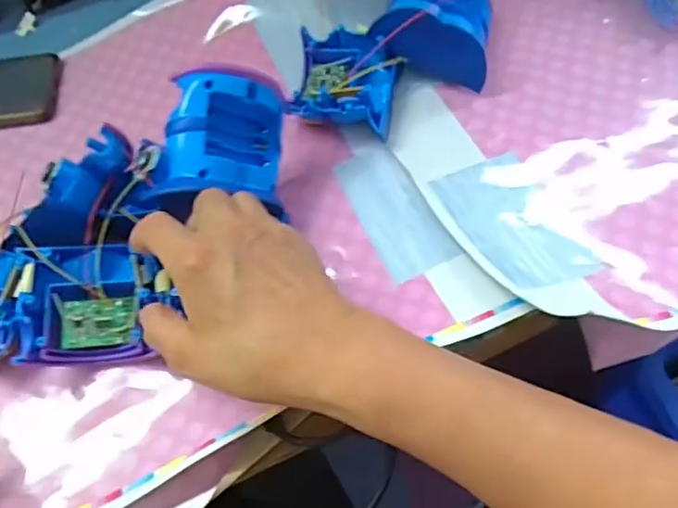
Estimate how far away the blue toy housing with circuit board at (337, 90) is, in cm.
44.4
